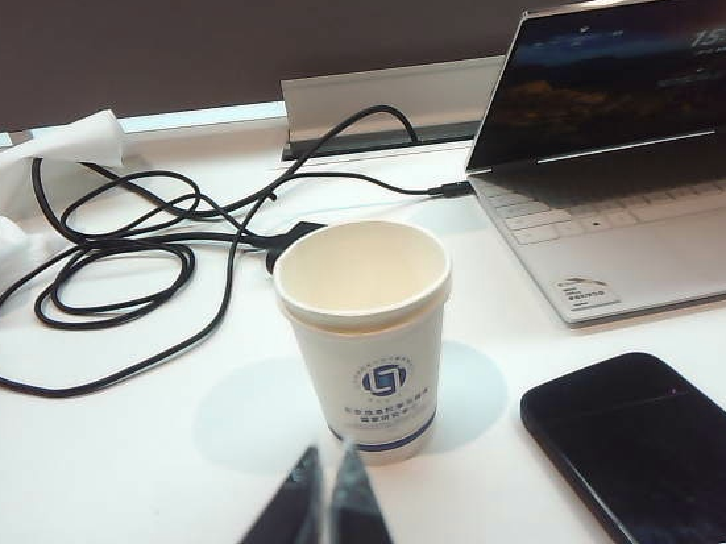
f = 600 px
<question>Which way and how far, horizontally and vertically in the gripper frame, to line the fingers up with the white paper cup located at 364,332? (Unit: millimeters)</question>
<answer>left by 2 mm / down by 62 mm</answer>
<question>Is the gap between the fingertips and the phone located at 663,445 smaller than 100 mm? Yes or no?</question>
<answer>no</answer>
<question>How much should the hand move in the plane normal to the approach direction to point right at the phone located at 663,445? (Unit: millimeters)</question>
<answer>right by 124 mm / down by 126 mm</answer>
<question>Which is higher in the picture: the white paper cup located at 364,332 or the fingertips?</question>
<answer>the white paper cup located at 364,332</answer>
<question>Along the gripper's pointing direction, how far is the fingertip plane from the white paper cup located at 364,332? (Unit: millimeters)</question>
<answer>roughly 111 mm</answer>
